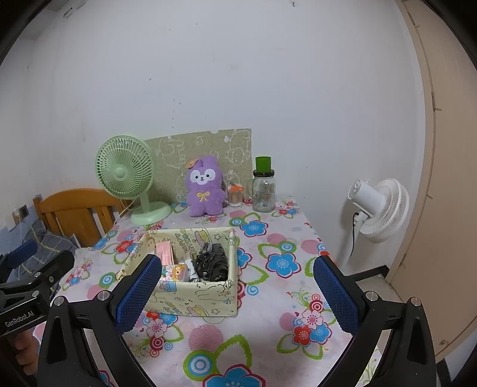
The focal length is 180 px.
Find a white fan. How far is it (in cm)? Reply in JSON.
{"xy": [383, 204], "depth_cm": 57.2}
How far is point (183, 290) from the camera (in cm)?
24.2
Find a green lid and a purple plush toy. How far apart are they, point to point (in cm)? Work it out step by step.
Green lid: pixel (262, 161), depth ≈ 57.9 cm
Purple plush toy: pixel (206, 196), depth ≈ 62.3 cm
Offset in the image plane ≈ 21.9 cm
Depth offset = 62.3 - 57.9 = 4.4 cm
Straight-line distance = √(offset in the image plane² + depth offset²) = √(21.9² + 4.4²) = 22.3 cm
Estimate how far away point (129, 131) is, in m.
0.638
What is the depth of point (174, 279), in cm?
27.4
